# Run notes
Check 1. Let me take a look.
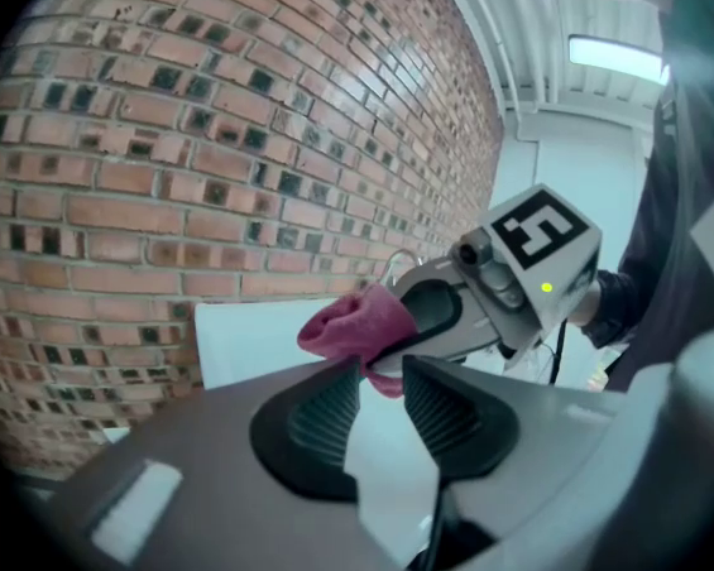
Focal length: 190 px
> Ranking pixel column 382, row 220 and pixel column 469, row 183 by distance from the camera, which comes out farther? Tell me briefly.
Pixel column 469, row 183 is deeper.
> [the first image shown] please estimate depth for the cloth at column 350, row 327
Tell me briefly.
The cloth at column 350, row 327 sits about 12.9 cm away.
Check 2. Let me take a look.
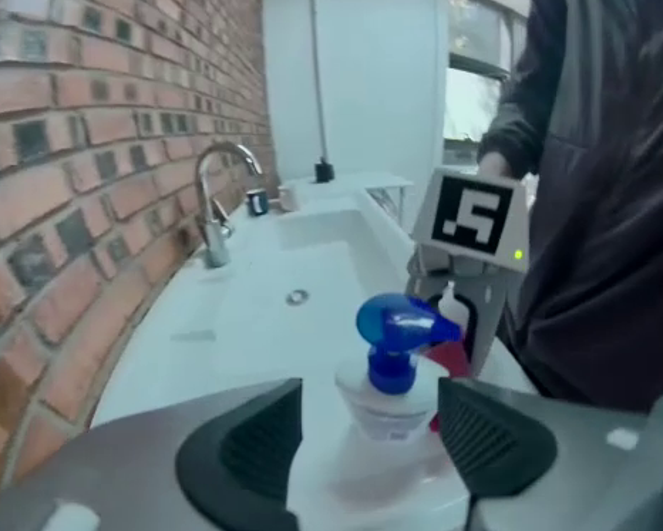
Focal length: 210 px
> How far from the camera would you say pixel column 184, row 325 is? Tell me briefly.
The depth is 32.8 cm.
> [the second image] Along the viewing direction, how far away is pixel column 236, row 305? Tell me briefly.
It's roughly 38.0 cm from the lens.
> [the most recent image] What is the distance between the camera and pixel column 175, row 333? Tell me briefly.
That's 31.1 cm.
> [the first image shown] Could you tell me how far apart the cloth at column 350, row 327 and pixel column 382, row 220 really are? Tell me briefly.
Somewhere around 55.6 cm.
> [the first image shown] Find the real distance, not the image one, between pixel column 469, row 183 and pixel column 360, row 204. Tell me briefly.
About 92.4 cm apart.
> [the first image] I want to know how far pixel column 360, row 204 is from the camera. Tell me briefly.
It's about 53.2 cm away.
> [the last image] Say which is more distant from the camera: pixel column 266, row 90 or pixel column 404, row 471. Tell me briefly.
Pixel column 266, row 90, by depth.
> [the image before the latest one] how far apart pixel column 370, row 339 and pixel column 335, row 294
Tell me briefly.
Close to 48.4 cm.
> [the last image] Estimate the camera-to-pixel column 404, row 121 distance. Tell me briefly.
149.3 cm, roughly.
